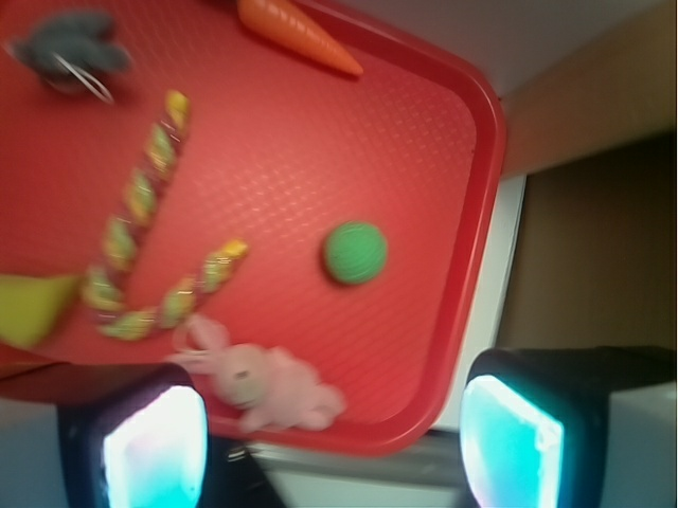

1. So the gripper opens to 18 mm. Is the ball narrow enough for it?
No
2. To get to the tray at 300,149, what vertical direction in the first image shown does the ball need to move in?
Up
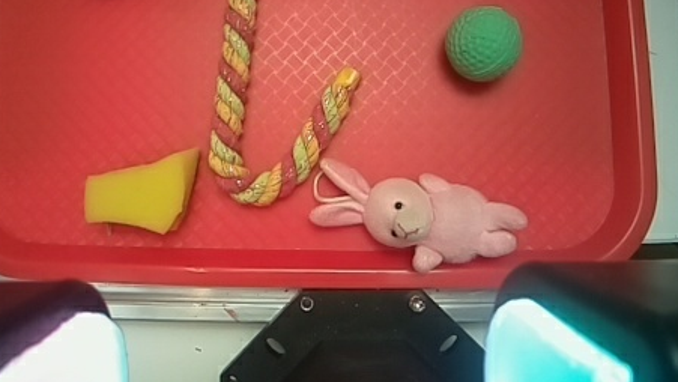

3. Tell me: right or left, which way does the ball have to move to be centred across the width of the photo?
Left
